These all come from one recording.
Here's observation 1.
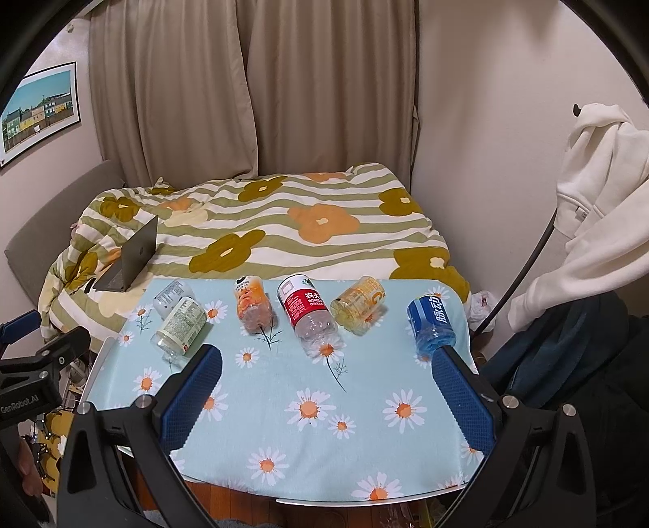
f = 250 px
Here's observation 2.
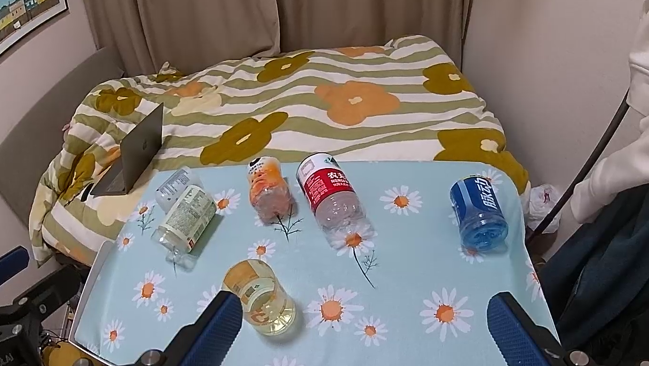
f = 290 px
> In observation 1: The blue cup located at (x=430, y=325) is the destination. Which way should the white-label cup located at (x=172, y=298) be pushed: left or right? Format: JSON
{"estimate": "right"}
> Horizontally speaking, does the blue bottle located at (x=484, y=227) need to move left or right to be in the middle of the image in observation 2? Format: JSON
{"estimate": "left"}
